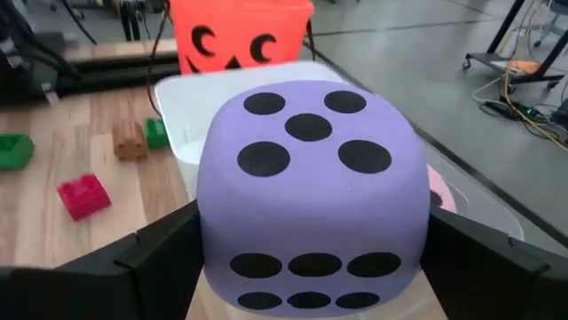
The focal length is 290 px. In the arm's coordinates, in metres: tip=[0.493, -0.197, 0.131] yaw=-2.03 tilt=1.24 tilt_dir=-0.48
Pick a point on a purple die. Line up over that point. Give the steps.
Purple die: pixel (310, 192)
Spot straight below the gripper: (312, 210)
Error right in the image ≈ -0.006 m
Error up in the image ≈ -0.015 m, ignoring height (the point only appears above the landing spot because of the viewpoint)
Image right, in the arm's axes = (cos(yaw), sin(yaw)) = (cos(-2.03), sin(-2.03)) = (-0.443, -0.896)
Image up, in the arm's axes = (-sin(yaw), cos(yaw)) = (0.896, -0.443)
Move = error right × image right + error up × image up = -0.006 × (-0.443, -0.896) + (-0.015) × (0.896, -0.443) = (-0.011, 0.012) m
Goal = tip + move = (0.493, -0.197) + (-0.011, 0.012) = (0.482, -0.185) m
Length of the move = √((-0.011)² + 0.012²) = 0.016 m
Lined up already (within 0.02 m)? 0.016 < 0.02, so yes
